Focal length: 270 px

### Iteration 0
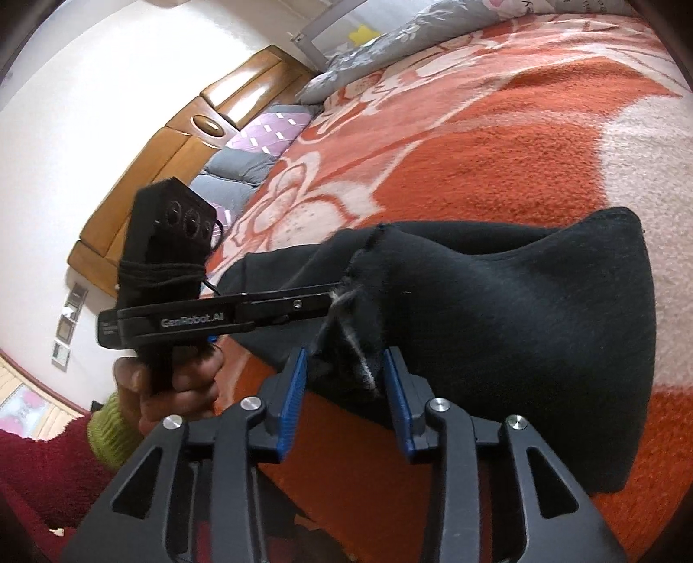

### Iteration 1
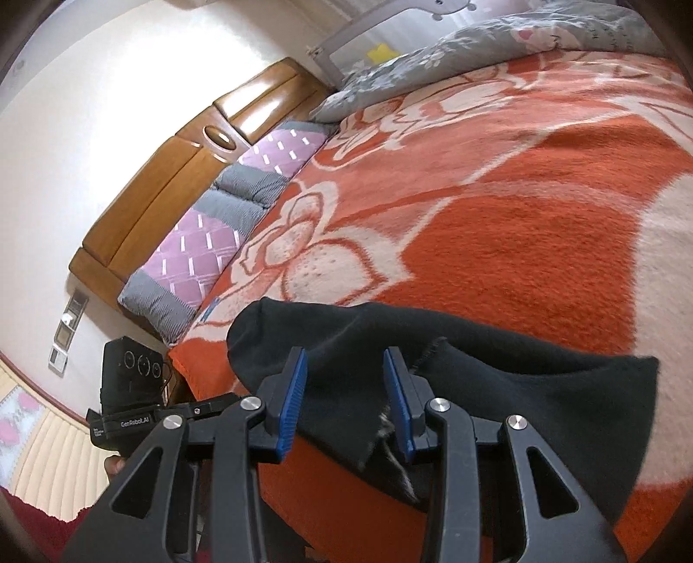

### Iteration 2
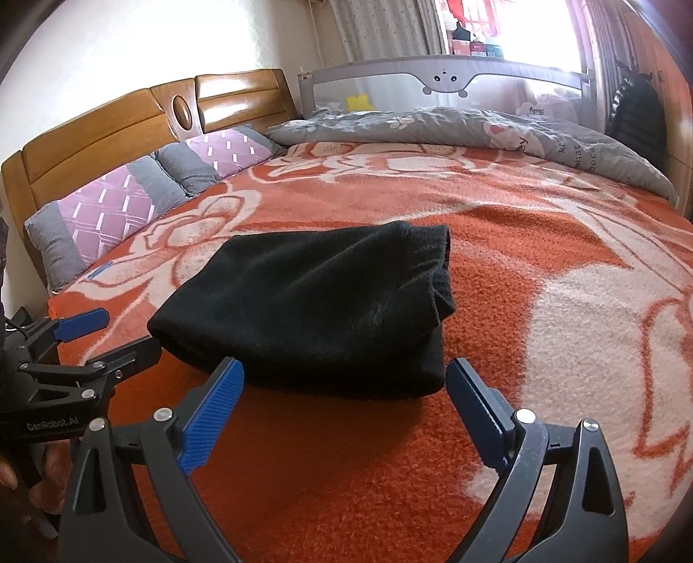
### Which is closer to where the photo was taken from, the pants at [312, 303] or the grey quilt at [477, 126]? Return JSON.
{"value": "pants"}

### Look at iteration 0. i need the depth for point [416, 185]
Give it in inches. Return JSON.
{"value_in": 10.9}

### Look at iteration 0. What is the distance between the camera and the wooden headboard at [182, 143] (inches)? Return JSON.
{"value_in": 36.9}

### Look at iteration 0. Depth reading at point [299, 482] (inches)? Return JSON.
{"value_in": 6.6}

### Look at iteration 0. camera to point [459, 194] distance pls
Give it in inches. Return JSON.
{"value_in": 8.7}

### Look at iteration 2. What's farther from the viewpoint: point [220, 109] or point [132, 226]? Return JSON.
{"value": "point [220, 109]"}

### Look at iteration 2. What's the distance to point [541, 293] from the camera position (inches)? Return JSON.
{"value_in": 8.5}

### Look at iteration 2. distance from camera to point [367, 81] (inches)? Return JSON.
{"value_in": 51.1}

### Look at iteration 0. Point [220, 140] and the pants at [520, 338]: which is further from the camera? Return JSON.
{"value": "point [220, 140]"}

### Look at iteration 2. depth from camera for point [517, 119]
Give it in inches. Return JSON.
{"value_in": 30.2}

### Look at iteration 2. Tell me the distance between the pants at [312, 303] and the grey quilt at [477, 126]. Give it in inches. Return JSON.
{"value_in": 35.5}

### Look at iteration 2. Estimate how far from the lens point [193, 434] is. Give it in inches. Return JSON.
{"value_in": 2.6}

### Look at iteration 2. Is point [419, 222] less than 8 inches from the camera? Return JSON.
{"value": false}

